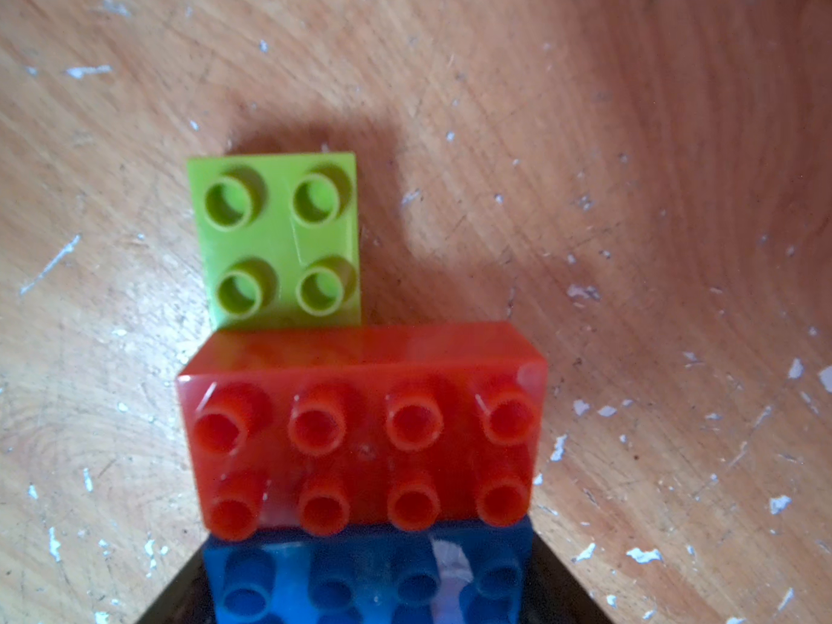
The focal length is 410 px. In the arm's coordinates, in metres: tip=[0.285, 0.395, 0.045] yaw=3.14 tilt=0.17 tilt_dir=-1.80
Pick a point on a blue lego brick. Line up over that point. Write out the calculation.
Blue lego brick: at (441, 588)
Spot straight below the gripper: (374, 473)
Gap right in the image ≈ 0.012 m
Gap up in the image ≈ 0.007 m, ignoring height (the point only appears below the landing spot because of the viewpoint)
Image right, in the arm's axes = (cos(yaw), sin(yaw)) = (cos(3.14), sin(3.14)) = (-1.000, 0.002)
Image up, in the arm's axes = (-sin(yaw), cos(yaw)) = (-0.002, -1.000)
Move = gap right · image right + gap up · image up = 0.012 · (-1.000, 0.002) + 0.007 · (-0.002, -1.000) = (-0.012, -0.007) m
New position = tip + move = (0.285, 0.395) + (-0.012, -0.007) = (0.273, 0.388) m
Distance to move = √((-0.012)² + (-0.007)²) = 0.014 m
Lined up already (within 0.02 m)? 0.014 < 0.02, so yes
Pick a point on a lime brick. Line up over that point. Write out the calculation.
Lime brick: at (276, 207)
Spot straight below the gripper: (374, 473)
Gap right in the image ≈ -0.020 m
Gap up in the image ≈ 0.073 m
Image right, in the arm's axes = (cos(yaw), sin(yaw)) = (cos(3.14), sin(3.14)) = (-1.000, 0.002)
Image up, in the arm's axes = (-sin(yaw), cos(yaw)) = (-0.002, -1.000)
Move = gap right · image right + gap up · image up = -0.020 · (-1.000, 0.002) + 0.073 · (-0.002, -1.000) = (0.020, -0.073) m
New position = tip + move = (0.285, 0.395) + (0.020, -0.073) = (0.305, 0.322) m
Distance to move = √(0.020² + (-0.073)²) = 0.076 m
Lined up already (within 0.02 m)? 0.076 ≥ 0.02, so no
